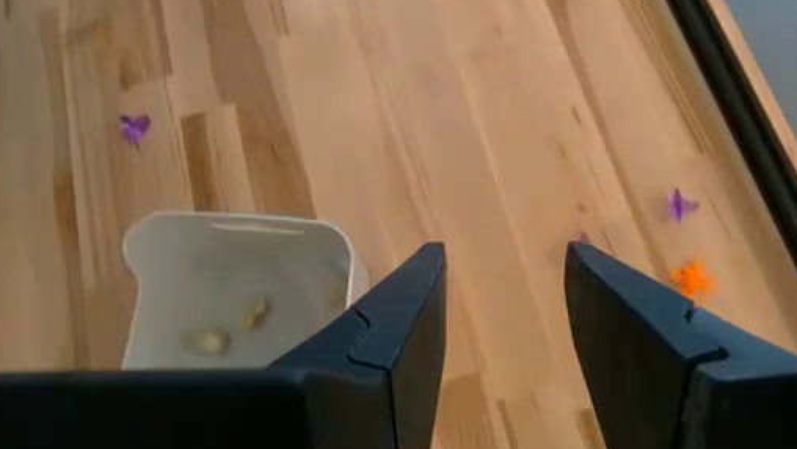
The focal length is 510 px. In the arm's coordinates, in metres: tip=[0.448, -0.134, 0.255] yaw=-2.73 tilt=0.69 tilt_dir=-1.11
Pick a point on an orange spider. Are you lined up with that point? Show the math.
Orange spider: at (694, 280)
Spot straight below the gripper: (496, 322)
Offset right in the picture ~ 0.141 m
Offset up in the picture ~ 0.028 m
Picture right, in the arm's axes = (cos(yaw), sin(yaw)) = (cos(-2.73), sin(-2.73)) = (-0.916, -0.400)
Picture up, in the arm's axes = (-sin(yaw), cos(yaw)) = (0.400, -0.916)
Move = offset right * picture right + offset up * picture up = 0.141 * (-0.916, -0.400) + 0.028 * (0.400, -0.916) = (-0.118, -0.082) m
New position = tip + move = (0.448, -0.134) + (-0.118, -0.082) = (0.330, -0.216) m
Distance to move = sqrt((-0.118)**2 + (-0.082)**2) = 0.144 m
Lined up (within 0.02 m)? 0.144 >= 0.02, so no
